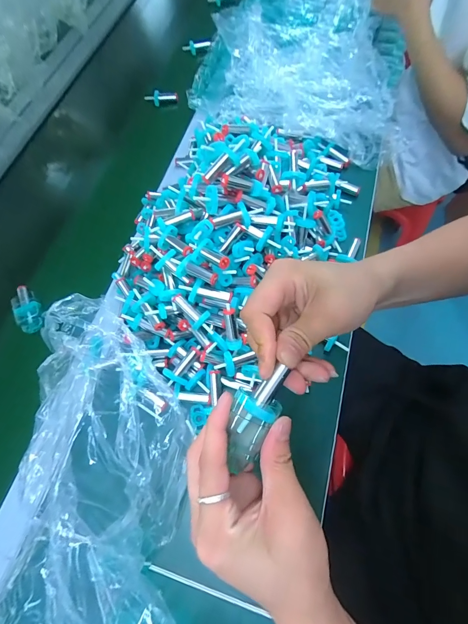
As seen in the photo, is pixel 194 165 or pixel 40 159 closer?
pixel 194 165

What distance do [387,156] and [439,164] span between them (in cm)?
28.1

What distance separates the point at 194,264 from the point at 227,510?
0.244 m

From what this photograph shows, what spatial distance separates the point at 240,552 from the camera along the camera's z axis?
0.176m

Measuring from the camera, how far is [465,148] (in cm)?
53.6

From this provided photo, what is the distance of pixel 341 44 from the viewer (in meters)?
0.461

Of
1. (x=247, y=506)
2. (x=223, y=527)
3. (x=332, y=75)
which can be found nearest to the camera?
(x=223, y=527)

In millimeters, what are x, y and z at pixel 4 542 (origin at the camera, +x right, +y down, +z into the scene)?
(-249, 251, 334)

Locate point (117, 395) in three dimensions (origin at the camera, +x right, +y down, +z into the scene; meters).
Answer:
(-0.108, 0.077, 0.285)

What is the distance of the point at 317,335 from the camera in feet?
0.710

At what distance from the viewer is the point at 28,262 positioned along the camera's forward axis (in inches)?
31.99

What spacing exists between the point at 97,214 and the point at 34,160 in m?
0.199

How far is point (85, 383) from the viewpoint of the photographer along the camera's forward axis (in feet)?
0.874

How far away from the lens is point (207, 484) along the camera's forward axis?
191 mm

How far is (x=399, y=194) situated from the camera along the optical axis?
71.4 centimetres

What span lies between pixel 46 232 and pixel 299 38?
74.1cm

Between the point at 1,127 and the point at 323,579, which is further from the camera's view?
the point at 1,127

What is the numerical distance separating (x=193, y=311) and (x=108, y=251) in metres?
0.723

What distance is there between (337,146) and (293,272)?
38.3 centimetres

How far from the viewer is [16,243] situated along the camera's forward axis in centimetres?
77.3

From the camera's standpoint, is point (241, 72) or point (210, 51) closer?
point (241, 72)

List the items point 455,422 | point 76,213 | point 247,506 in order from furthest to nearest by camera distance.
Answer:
1. point 76,213
2. point 455,422
3. point 247,506

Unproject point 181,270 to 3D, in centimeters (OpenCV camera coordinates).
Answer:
(-6.0, -4.7, 35.3)
